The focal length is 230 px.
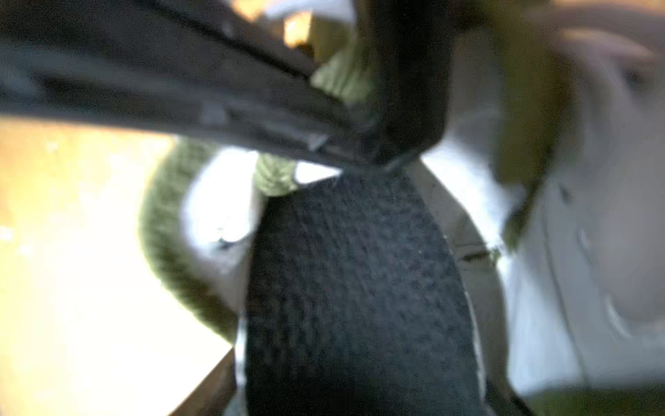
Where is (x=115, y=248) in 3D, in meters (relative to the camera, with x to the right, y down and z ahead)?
(-0.175, 0.031, 0.186)

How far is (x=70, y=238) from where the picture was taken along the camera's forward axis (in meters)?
0.193

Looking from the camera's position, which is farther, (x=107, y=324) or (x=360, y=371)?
(x=107, y=324)

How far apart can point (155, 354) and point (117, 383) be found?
0.035 metres

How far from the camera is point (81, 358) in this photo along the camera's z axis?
17.5 cm

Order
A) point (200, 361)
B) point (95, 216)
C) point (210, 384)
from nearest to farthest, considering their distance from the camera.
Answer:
1. point (210, 384)
2. point (200, 361)
3. point (95, 216)

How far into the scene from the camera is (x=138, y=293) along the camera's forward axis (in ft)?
0.580

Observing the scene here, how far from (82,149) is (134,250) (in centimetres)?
10.5

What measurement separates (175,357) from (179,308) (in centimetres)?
3.1

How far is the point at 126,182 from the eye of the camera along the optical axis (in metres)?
0.194

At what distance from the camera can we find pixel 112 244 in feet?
0.612

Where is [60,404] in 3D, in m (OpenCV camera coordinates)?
(-0.202, 0.136, 0.171)

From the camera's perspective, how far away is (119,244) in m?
0.186

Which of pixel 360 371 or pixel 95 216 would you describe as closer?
pixel 360 371

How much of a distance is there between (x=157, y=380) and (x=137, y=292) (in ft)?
0.200

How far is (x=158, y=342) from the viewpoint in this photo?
6.63 inches

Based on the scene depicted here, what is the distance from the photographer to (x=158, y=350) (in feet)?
0.550

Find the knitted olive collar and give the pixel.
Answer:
[158,233]
